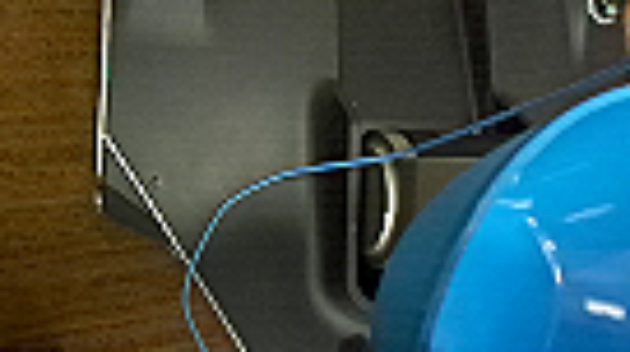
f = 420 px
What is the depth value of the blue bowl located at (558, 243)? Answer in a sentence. Looking through the camera, the blue bowl located at (558, 243) is about 19.6cm away.
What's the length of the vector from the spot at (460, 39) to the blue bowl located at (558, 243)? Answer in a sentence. The segment joining the spot at (460, 39) and the blue bowl located at (558, 243) has a length of 39.9cm.
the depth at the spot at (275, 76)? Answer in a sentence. Relative to the camera, the spot at (275, 76) sits at a depth of 41.3cm.
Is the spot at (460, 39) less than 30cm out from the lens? no
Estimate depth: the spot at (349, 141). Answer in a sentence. The distance from the camera to the spot at (349, 141) is 38.4cm.
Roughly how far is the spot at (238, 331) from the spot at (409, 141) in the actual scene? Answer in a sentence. The spot at (238, 331) and the spot at (409, 141) sit about 24.4cm from each other.
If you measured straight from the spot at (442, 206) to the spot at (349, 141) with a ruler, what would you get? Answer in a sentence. The Euclidean distance from the spot at (442, 206) to the spot at (349, 141) measures 23.7cm.
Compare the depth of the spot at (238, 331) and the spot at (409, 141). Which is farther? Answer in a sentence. Of the spot at (238, 331) and the spot at (409, 141), the one farther from the camera is the spot at (409, 141).
